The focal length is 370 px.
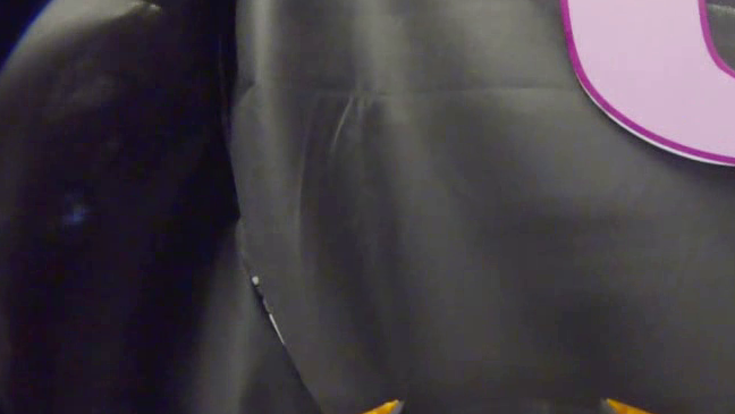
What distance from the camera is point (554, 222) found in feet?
0.813

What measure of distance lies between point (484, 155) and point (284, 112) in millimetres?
155

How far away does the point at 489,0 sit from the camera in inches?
9.08

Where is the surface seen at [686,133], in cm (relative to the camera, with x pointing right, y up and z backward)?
(20.5, 6.9, -17.9)

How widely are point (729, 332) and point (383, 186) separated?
31.9cm

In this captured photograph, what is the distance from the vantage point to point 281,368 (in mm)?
339

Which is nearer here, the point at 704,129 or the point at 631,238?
the point at 704,129

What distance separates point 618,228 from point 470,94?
0.525 feet

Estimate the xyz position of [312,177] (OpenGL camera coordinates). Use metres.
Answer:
(-0.043, 0.026, -0.280)

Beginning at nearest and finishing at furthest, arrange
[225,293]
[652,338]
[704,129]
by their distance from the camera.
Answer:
[704,129] < [652,338] < [225,293]

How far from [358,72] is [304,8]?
0.079m

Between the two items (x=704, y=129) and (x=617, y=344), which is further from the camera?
(x=617, y=344)

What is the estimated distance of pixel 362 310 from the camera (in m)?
0.313

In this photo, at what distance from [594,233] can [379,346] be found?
8.64 inches

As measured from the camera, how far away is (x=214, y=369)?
0.292 meters

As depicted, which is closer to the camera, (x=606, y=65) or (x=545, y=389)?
(x=606, y=65)

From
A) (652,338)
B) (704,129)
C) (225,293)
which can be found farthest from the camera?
(225,293)

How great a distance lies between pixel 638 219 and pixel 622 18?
0.566 ft

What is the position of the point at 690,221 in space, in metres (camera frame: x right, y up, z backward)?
(0.224, -0.004, -0.191)

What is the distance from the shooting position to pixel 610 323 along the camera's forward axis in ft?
0.760

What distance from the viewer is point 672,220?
199 mm

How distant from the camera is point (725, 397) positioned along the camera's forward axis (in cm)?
15.6

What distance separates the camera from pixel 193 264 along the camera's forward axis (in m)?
0.290
